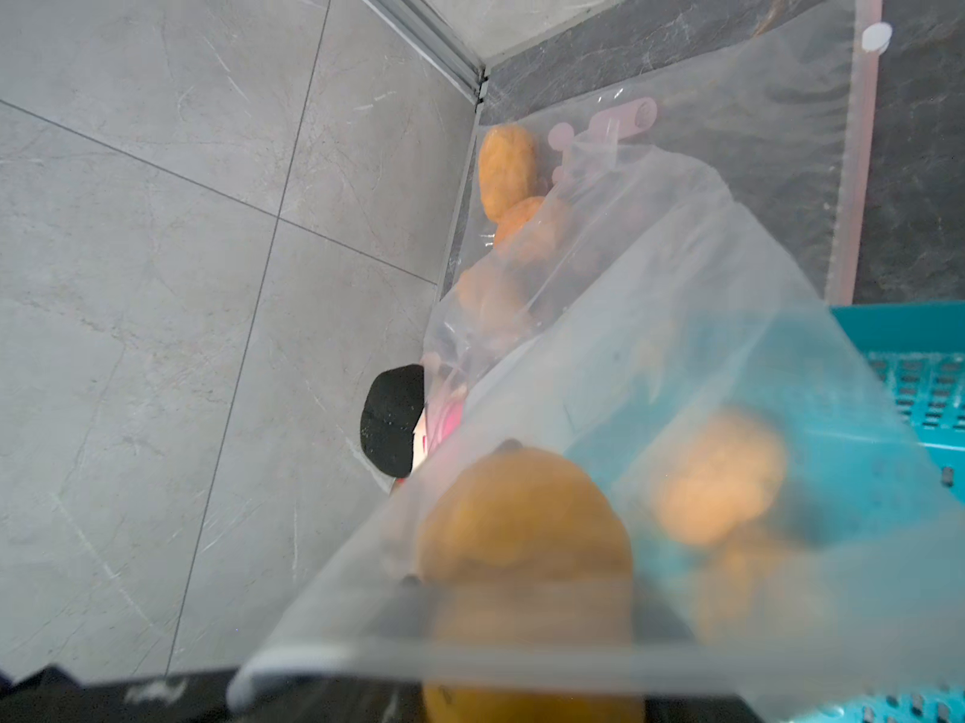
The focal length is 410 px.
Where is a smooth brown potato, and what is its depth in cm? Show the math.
Position in the image: (506, 164)
Opposite edges: (478, 173), (536, 173)
Span in pixels = 536 - 478 = 58 px
True span ≈ 5.8 cm
Depth = focal length · true span / span in pixels = 410 · 5.8 / 58 = 41.0 cm
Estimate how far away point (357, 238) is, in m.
0.510
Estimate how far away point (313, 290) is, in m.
0.482
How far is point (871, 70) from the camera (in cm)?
25.8
